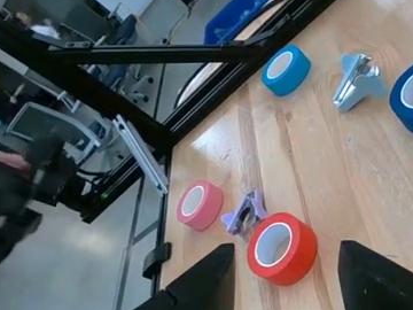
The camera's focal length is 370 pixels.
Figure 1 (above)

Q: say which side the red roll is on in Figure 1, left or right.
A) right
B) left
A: A
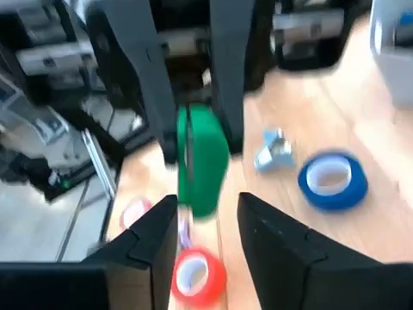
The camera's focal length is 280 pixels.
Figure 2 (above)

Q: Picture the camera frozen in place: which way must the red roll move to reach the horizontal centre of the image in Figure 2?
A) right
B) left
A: A
